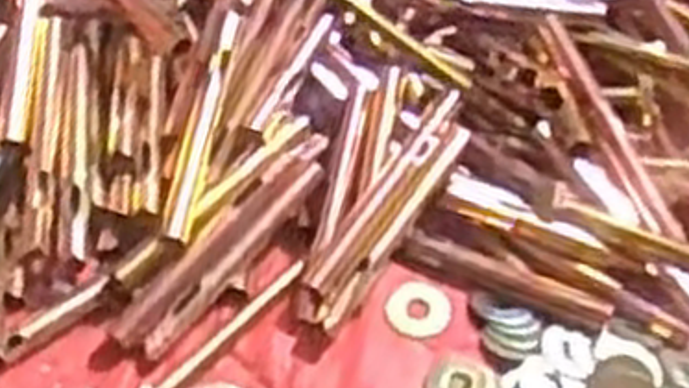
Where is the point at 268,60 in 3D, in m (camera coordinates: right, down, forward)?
(-0.027, -0.048, 0.508)

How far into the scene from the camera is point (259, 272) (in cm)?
49.0

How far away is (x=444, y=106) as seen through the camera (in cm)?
49.9

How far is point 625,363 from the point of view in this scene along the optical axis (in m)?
0.465

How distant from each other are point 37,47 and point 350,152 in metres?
0.116

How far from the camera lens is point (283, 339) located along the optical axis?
1.552ft

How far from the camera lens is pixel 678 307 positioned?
0.493m

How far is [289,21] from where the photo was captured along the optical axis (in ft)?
1.682

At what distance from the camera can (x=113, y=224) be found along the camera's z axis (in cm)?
48.5

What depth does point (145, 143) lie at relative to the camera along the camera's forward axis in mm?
493

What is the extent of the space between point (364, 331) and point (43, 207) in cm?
11.7

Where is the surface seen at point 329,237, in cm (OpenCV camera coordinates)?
(-0.5, 1.5, 48.7)

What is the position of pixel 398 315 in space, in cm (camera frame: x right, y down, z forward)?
(1.8, 4.1, 48.4)

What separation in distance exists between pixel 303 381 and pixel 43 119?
0.423 ft

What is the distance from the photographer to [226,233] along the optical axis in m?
0.474
